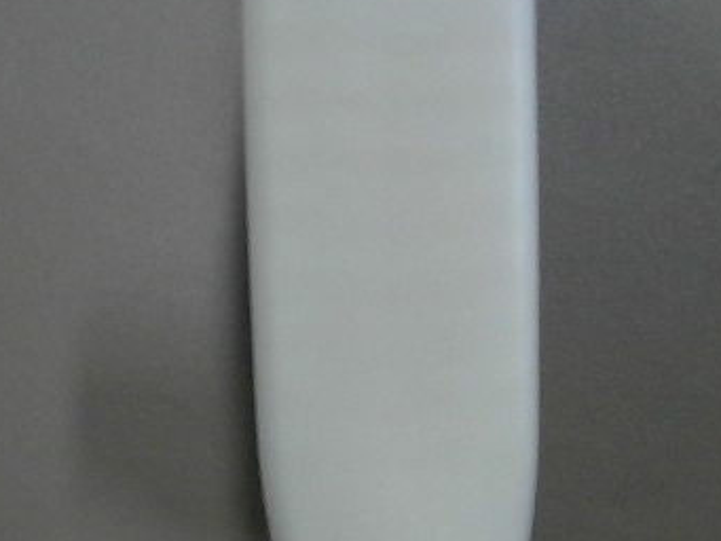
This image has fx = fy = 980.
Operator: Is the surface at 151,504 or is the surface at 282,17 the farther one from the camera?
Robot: The surface at 151,504
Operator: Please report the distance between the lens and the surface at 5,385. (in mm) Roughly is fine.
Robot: About 212 millimeters
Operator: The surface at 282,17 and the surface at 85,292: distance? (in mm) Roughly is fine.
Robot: About 107 millimeters
